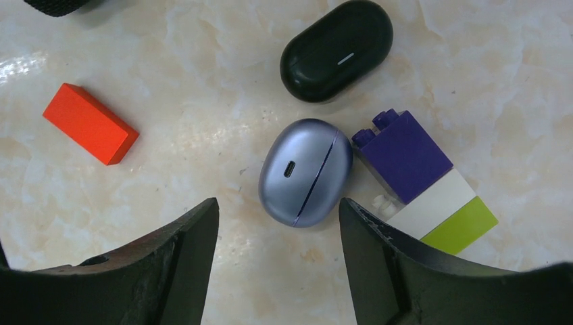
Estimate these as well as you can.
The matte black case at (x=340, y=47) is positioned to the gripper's right.
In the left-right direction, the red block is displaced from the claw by 12.3 cm left.
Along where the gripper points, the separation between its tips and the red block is 5.7 cm.
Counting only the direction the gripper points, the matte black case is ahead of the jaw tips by 6.6 cm.
